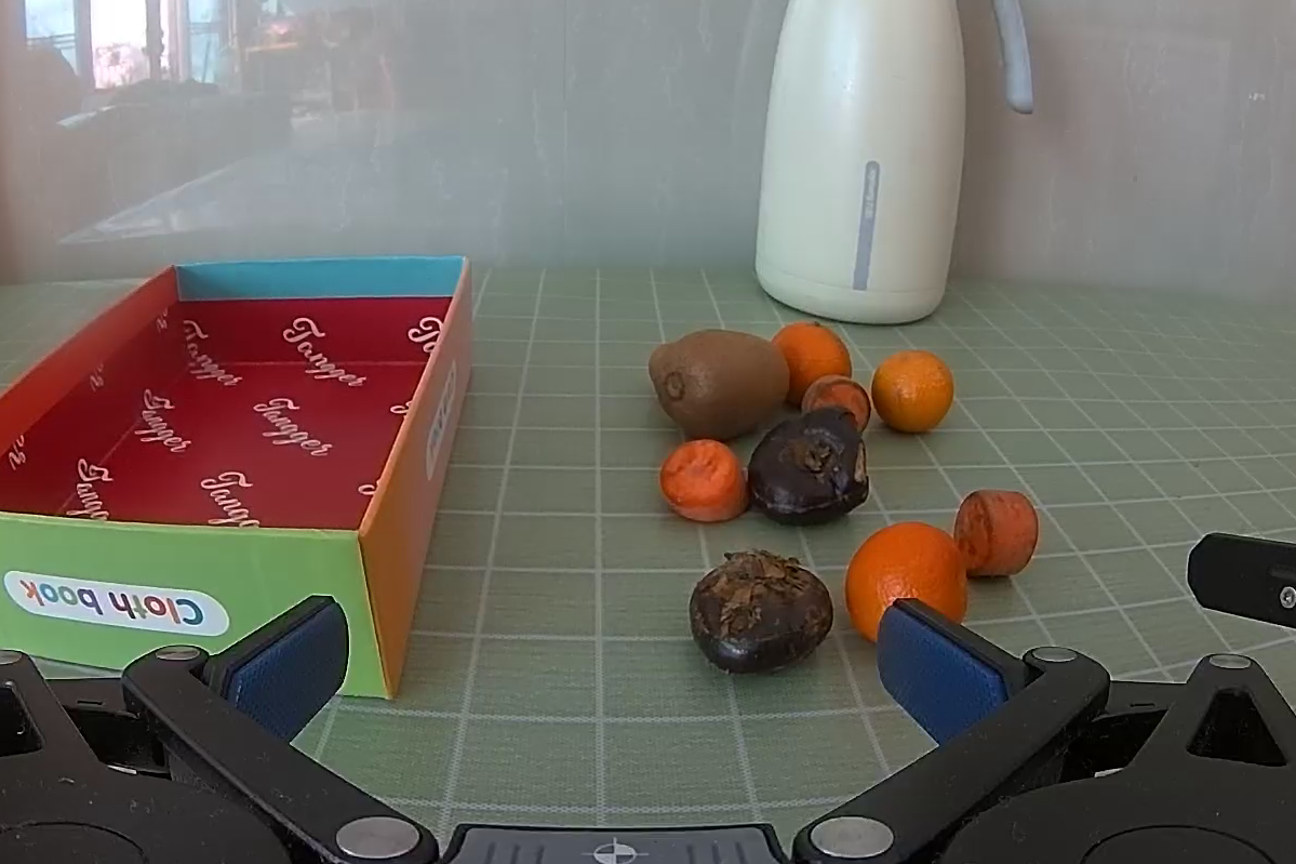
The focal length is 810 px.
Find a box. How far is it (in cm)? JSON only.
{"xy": [131, 540], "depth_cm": 18.0}
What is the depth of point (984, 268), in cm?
60.5
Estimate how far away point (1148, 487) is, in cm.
31.9
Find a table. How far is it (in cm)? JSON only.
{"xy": [1158, 354], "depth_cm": 46.4}
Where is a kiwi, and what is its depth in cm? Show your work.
Location: (717, 381)
Opposite edges: (660, 405), (785, 360)
Apparent span = √((785 − 660)² + (405 − 360)²) = 133 px
Actual span ≈ 6.0 cm
Distance from the camera = focal length × actual span / apparent span = 810 × 6.0 / 133 = 36.5 cm
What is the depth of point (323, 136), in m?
0.568
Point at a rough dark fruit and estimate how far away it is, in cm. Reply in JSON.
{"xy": [760, 610], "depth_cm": 22.1}
